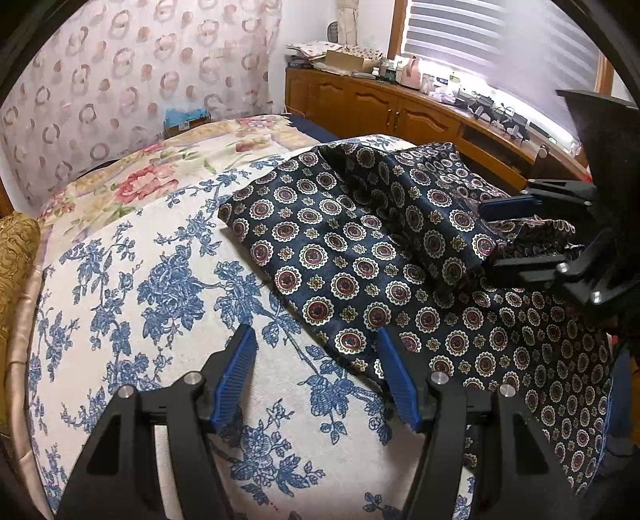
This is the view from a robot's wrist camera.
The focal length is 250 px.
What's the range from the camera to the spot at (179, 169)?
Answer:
29.3 inches
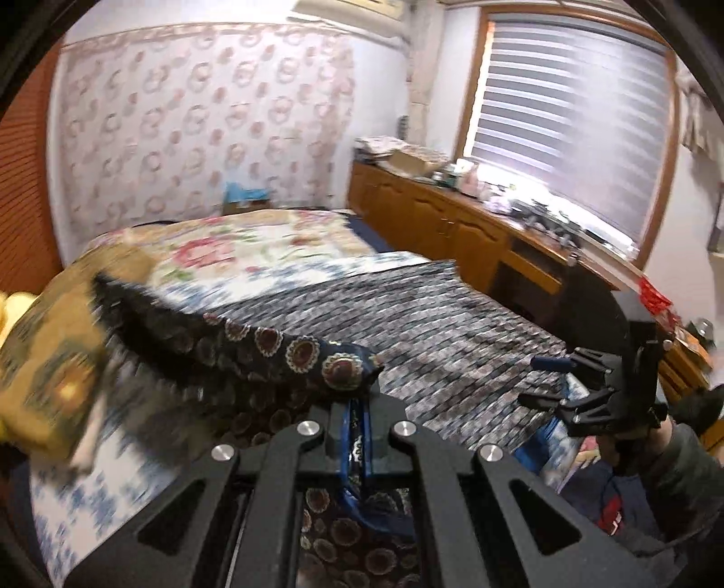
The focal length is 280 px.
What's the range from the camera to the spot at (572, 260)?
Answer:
24.9 inches
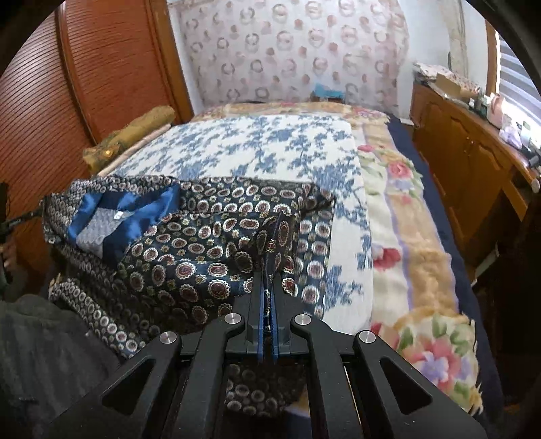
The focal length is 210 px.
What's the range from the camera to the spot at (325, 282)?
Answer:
6.6 inches
